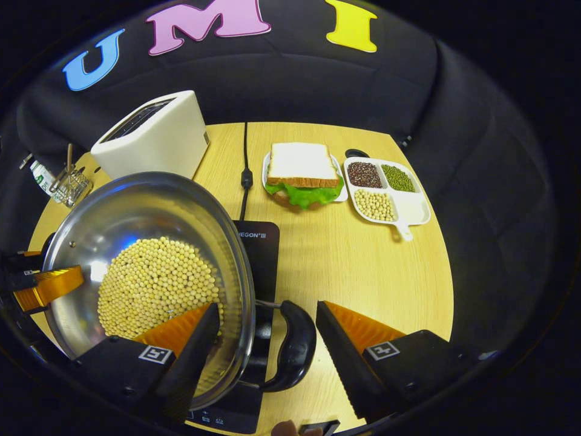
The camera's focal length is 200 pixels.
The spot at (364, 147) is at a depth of 38 cm.
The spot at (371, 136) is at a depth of 41 cm.
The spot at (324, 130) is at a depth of 41 cm.
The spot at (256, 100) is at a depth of 49 cm.
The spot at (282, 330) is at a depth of 18 cm.
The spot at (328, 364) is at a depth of 16 cm.
